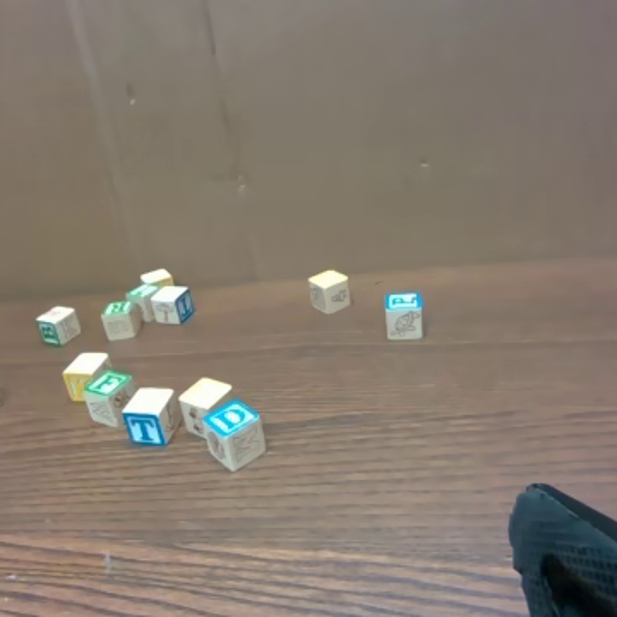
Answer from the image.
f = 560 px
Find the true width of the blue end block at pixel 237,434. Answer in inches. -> Looks like 1.6 inches.
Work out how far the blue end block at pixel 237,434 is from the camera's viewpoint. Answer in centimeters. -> Somewhere near 36.4 centimeters.
